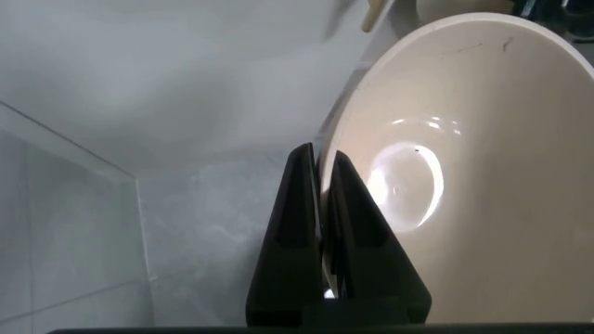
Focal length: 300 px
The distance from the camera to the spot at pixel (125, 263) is 0.600 m.
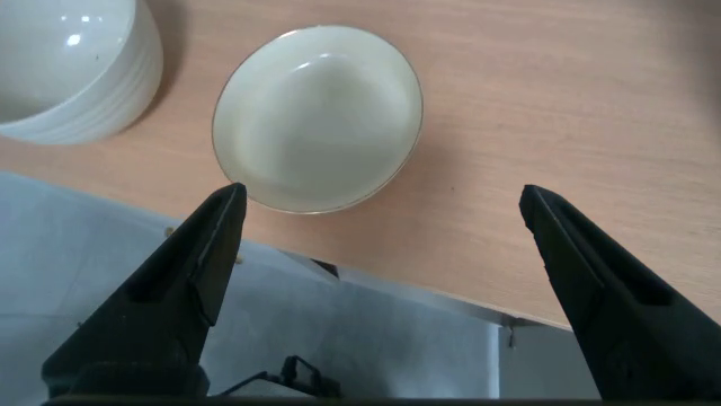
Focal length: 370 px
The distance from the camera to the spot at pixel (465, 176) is 0.243 m.
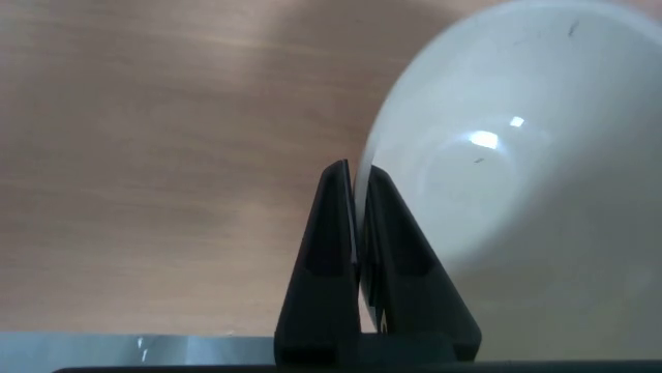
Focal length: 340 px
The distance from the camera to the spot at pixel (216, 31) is 0.174 m.
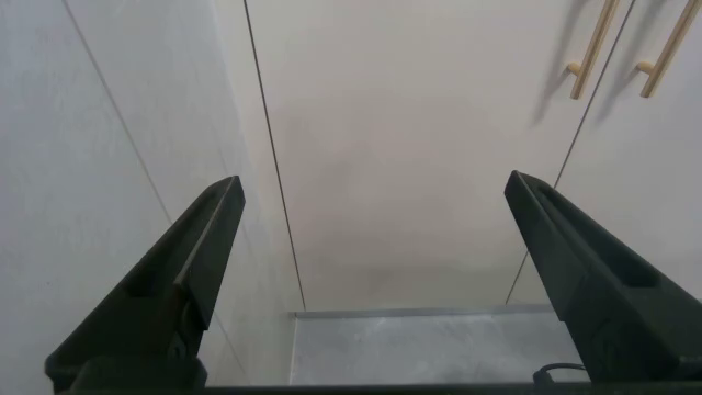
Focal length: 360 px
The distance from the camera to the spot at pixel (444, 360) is 0.697 m.
